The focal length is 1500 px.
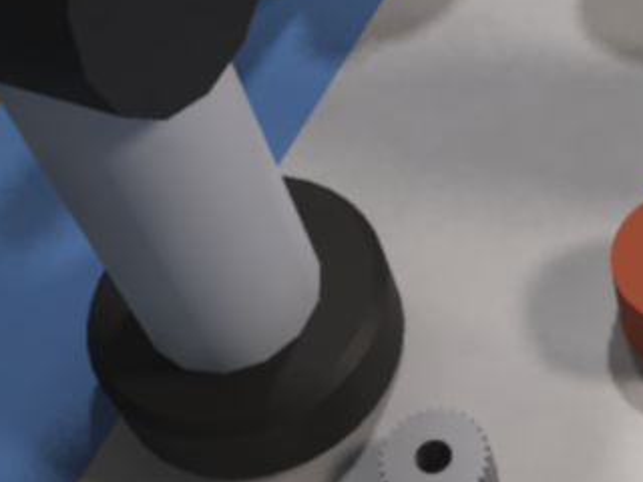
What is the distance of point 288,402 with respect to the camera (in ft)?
1.526

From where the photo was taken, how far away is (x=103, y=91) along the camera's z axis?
0.336 meters

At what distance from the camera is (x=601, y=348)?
48.8cm

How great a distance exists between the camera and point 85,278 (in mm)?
560

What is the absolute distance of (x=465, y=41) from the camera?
0.581 meters

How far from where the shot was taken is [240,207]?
42.6 centimetres
